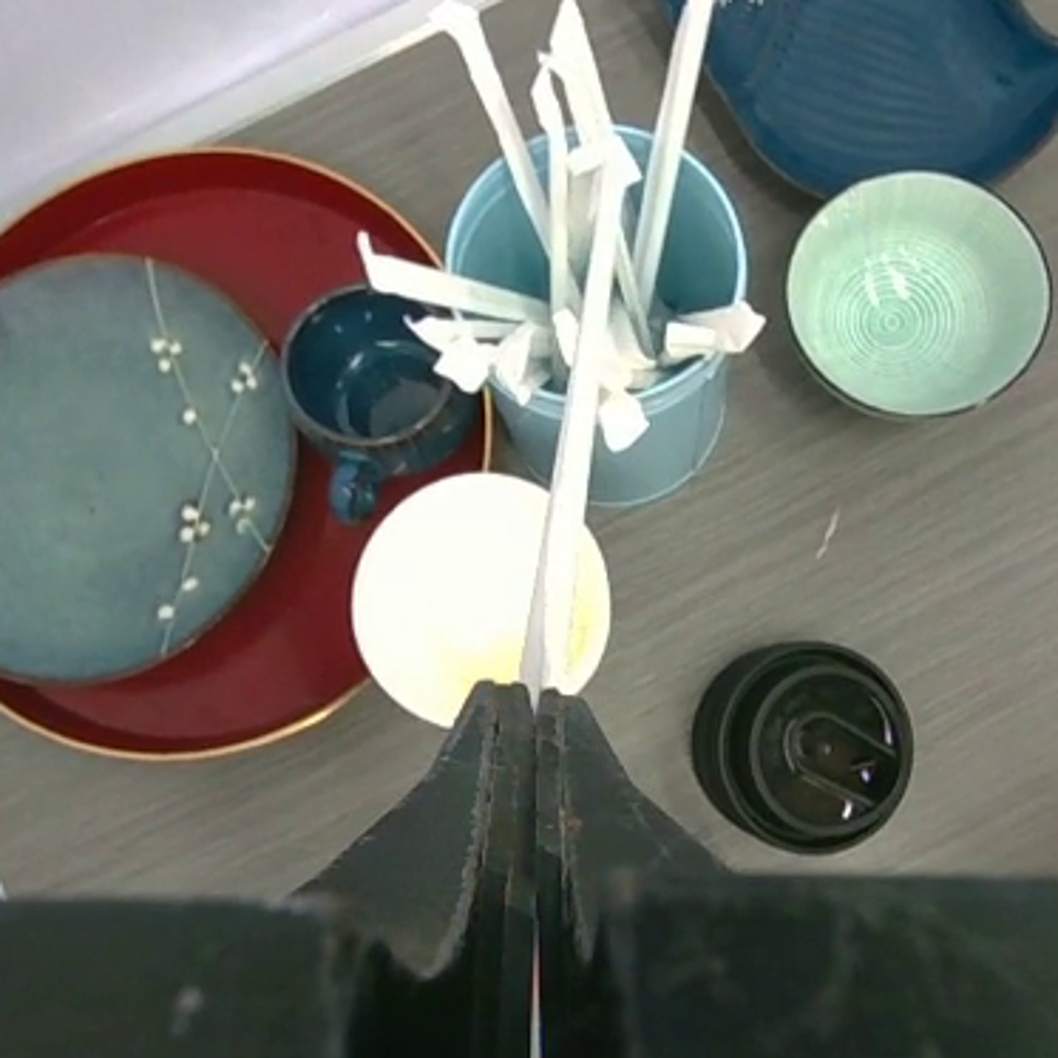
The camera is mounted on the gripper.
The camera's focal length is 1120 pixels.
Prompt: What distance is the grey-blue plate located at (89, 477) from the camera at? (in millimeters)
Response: 542 mm

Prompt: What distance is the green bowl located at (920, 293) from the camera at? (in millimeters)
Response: 507 mm

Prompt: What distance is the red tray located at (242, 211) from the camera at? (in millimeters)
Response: 570 mm

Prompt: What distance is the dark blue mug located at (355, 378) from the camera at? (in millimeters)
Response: 538 mm

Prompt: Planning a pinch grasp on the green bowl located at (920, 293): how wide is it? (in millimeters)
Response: 111 mm

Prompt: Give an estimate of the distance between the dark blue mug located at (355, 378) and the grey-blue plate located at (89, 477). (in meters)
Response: 0.140 m

